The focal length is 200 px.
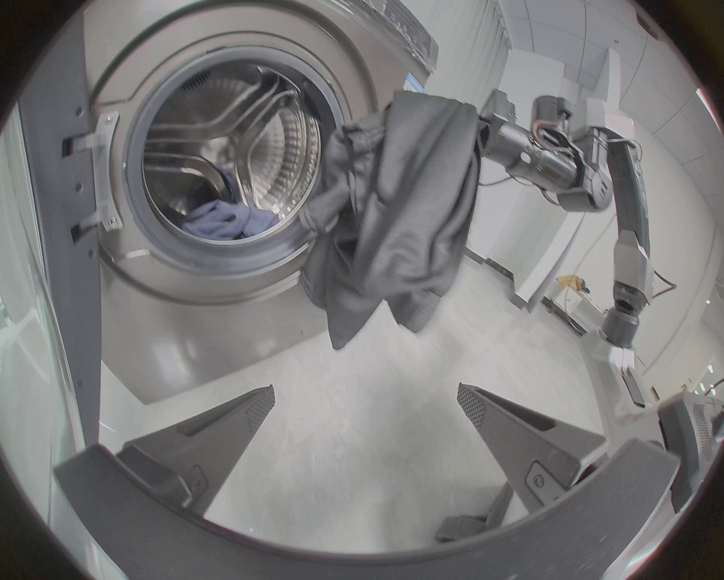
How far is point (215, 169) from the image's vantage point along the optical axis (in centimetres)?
34.6

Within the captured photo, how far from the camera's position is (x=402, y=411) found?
0.459m

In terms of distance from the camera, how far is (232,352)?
1.201 ft

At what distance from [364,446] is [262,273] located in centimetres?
41.3

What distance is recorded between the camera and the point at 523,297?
141.2 centimetres

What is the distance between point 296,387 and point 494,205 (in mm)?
2524

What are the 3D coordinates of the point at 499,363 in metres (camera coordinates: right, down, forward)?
(0.624, 0.337, 0.750)

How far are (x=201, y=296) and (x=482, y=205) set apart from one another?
2576 mm

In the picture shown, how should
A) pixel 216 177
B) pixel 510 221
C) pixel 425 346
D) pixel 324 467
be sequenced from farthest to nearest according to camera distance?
pixel 510 221 > pixel 425 346 > pixel 216 177 > pixel 324 467

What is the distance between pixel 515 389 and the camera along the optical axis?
24.85 inches

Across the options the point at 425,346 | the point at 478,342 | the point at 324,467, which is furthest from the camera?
the point at 478,342

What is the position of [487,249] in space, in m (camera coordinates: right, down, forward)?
(1.502, -0.481, 2.088)

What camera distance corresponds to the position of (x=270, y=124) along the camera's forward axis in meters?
0.388

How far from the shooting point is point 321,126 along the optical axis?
0.275 m

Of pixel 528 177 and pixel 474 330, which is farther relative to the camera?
pixel 474 330

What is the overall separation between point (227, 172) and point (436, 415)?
0.835m

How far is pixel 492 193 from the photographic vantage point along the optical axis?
1.853 metres

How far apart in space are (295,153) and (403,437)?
816mm

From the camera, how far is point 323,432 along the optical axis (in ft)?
1.166

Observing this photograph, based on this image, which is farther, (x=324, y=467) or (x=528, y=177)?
(x=324, y=467)

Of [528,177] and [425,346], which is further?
[425,346]

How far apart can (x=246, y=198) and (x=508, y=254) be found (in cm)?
269.8

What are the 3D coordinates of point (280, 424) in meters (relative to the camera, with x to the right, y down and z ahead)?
(-0.169, 0.280, 0.340)
